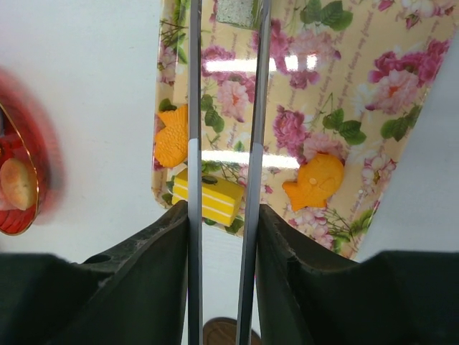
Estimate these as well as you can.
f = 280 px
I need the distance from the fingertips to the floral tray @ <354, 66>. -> Approximately 15.1 cm.
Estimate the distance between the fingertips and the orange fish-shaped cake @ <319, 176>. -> Approximately 11.3 cm.
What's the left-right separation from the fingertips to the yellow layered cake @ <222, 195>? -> 0.2 cm left.
